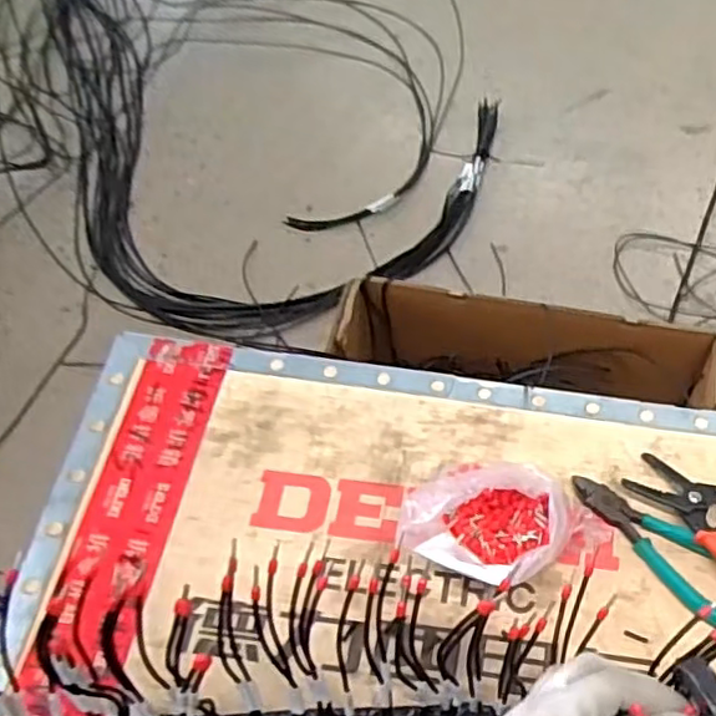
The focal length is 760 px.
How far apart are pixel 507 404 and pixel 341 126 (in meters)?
0.89

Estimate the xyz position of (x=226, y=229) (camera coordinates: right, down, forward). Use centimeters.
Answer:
(-17.6, -16.7, 123.8)

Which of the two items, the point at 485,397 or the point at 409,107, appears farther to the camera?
the point at 409,107

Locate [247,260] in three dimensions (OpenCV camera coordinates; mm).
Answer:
(-142, -120, 1185)

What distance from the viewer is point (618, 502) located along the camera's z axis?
0.47m

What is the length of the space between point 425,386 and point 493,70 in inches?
39.64

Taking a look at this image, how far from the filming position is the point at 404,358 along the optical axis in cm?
87.3

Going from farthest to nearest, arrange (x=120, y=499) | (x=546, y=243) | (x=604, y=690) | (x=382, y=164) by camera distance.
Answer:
1. (x=382, y=164)
2. (x=546, y=243)
3. (x=120, y=499)
4. (x=604, y=690)

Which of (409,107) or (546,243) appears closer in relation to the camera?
(546,243)

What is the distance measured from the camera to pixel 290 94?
1398mm

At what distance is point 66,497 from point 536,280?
2.509ft

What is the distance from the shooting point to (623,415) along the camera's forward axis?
0.53 meters

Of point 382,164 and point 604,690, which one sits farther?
point 382,164

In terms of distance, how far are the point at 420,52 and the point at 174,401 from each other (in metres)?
1.07

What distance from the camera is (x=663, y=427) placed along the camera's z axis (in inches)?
20.45

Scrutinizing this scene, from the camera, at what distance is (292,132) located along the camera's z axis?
4.411 feet

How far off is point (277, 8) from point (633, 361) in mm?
1025

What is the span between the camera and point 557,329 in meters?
0.75

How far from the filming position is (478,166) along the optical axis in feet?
4.14

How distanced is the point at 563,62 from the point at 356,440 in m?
1.10

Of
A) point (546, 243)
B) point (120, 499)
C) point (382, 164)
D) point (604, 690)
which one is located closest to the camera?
point (604, 690)

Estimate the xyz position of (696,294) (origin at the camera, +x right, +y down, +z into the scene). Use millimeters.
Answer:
(497, -89, 1075)

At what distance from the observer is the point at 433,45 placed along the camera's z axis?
147.0cm
